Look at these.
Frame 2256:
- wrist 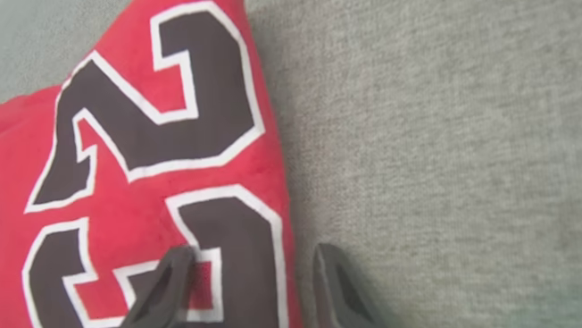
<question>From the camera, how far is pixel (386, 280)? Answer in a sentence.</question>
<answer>The z-distance from the camera to pixel (386, 280) is 9.7 cm.</answer>
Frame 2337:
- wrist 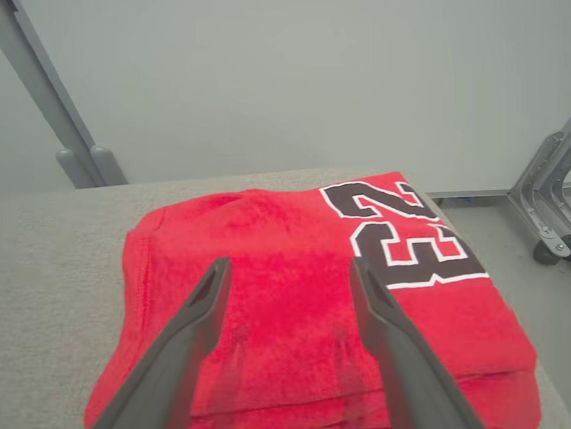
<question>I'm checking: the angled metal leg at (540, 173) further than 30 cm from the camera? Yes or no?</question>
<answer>Yes.</answer>
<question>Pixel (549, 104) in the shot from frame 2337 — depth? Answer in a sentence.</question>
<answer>The scene depth at pixel (549, 104) in the shot from frame 2337 is 56.9 cm.</answer>
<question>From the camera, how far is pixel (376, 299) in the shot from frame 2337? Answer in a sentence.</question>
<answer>Seen from the camera, pixel (376, 299) in the shot from frame 2337 lies at a depth of 8.7 cm.</answer>
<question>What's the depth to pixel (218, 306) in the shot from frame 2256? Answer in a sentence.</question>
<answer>Seen from the camera, pixel (218, 306) in the shot from frame 2256 lies at a depth of 9.0 cm.</answer>
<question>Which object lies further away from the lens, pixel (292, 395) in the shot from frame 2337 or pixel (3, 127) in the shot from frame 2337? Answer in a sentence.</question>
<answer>Between pixel (292, 395) in the shot from frame 2337 and pixel (3, 127) in the shot from frame 2337, the object deeper in the scene is pixel (3, 127) in the shot from frame 2337.</answer>
